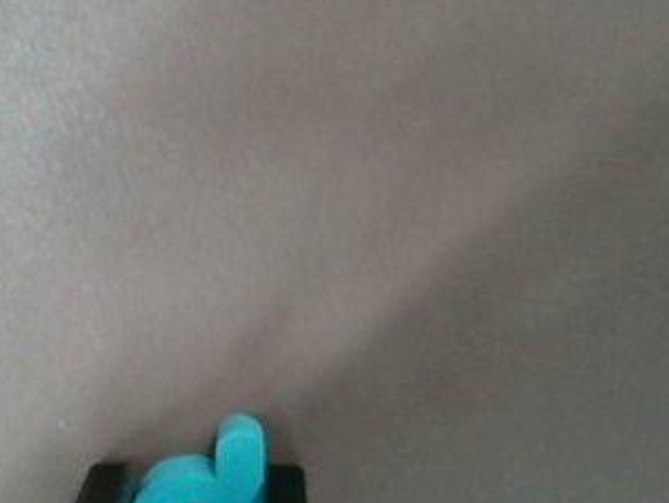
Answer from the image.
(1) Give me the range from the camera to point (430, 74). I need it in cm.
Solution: 14.6 centimetres.
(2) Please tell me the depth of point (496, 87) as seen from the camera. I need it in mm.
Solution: 147 millimetres.
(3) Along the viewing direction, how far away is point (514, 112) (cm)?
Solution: 14.8 centimetres.
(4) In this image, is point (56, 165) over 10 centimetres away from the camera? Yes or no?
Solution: Yes.
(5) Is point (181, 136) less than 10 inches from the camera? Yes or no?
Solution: Yes.
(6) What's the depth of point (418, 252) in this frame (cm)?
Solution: 15.2 centimetres.
